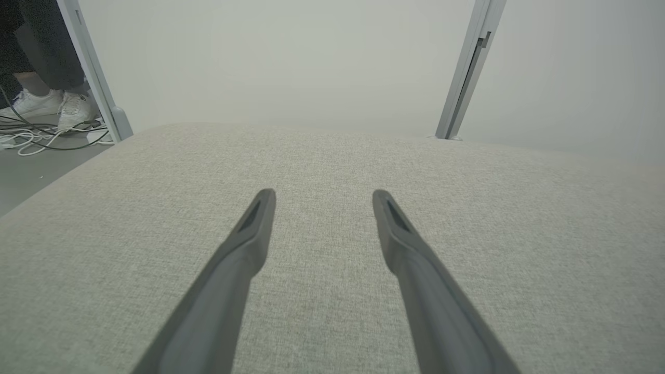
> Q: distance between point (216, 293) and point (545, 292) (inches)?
9.1 in.
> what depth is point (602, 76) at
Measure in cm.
59.5 cm.
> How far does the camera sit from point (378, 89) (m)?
0.672 m.
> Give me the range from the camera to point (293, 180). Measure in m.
0.292 m.
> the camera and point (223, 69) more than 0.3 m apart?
Yes.
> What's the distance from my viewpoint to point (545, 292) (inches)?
7.3 in.
